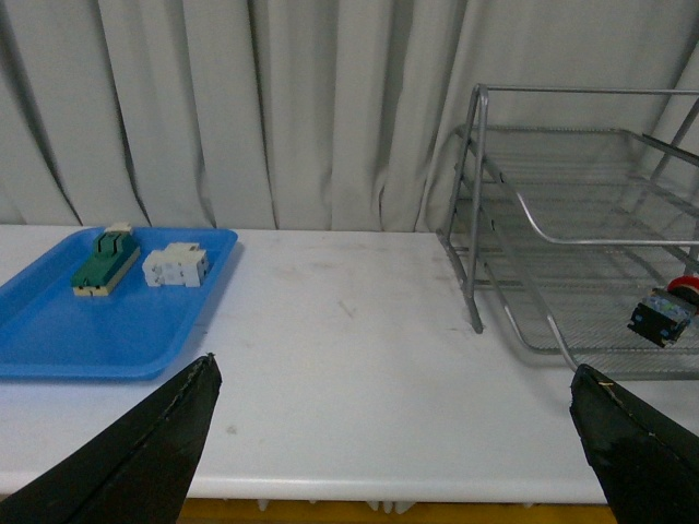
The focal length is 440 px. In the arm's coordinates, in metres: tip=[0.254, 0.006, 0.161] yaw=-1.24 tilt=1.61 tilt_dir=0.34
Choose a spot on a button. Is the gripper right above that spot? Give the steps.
Button: pixel (663, 314)
Where the gripper would land: below the image
Offset right in the image ≈ 0.247 m
Offset up in the image ≈ 0.211 m
Image right, in the arm's axes = (cos(yaw), sin(yaw)) = (cos(-1.24), sin(-1.24)) = (0.325, -0.946)
Image up, in the arm's axes = (-sin(yaw), cos(yaw)) = (0.946, 0.325)
Move = offset right × image right + offset up × image up = 0.247 × (0.325, -0.946) + 0.211 × (0.946, 0.325) = (0.280, -0.165) m
Goal = tip + move = (0.254, 0.006) + (0.280, -0.165) = (0.534, -0.159) m
Distance to move = √(0.280² + (-0.165)²) = 0.325 m
Lined up (within 0.02 m)? 0.325 ≥ 0.02, so no
